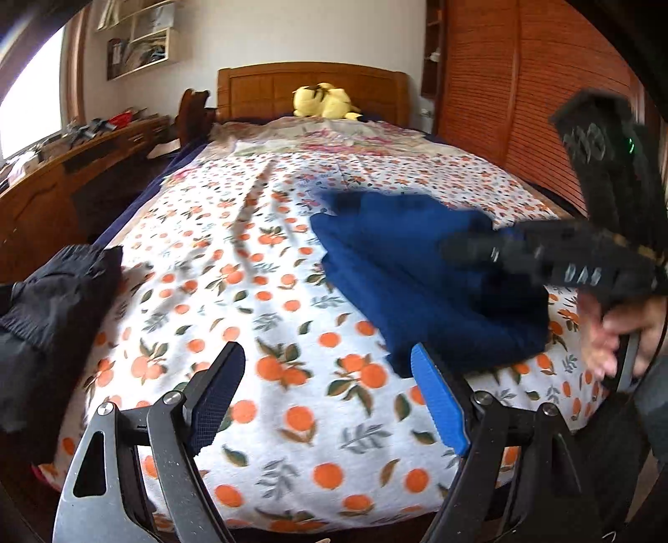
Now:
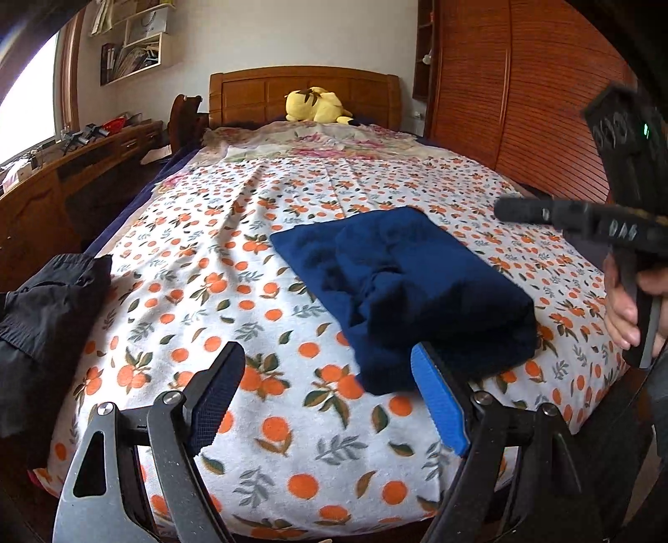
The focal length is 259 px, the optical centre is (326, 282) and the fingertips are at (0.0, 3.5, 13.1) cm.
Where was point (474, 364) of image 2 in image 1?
[488, 355]
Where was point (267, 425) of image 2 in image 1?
[291, 414]
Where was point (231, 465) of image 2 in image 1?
[254, 457]
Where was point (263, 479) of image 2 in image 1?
[288, 470]
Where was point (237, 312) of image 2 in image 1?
[255, 302]
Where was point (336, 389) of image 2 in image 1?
[358, 378]
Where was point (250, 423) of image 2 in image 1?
[274, 413]
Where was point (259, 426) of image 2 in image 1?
[283, 415]
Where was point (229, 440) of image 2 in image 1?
[253, 431]
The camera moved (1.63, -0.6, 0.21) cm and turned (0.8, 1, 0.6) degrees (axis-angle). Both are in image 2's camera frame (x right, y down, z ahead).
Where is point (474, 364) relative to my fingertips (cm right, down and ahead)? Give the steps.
Match in image 1: (488, 355)
Lens distortion: too large to triangulate
Depth ≈ 20.5 cm
Right of the camera ≈ 13.9 cm
Down from the camera ≈ 7.7 cm
From the fingertips = (right, down, depth) − fingertips = (13.9, 7.7, 20.5) − (0.0, 3.5, 13.1) = (13.9, 4.2, 7.4) cm
Is that point where the fingertips would close? no
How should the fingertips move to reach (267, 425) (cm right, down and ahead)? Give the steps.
Match in image 1: (291, 414)
Lens distortion: too large to triangulate
Depth ≈ 17.0 cm
Right of the camera ≈ -4.4 cm
Down from the camera ≈ 10.8 cm
From the fingertips = (right, down, depth) − fingertips = (-4.4, 10.8, 17.0) − (0.0, 3.5, 13.1) = (-4.4, 7.3, 3.9) cm
Is that point where the fingertips would close? no
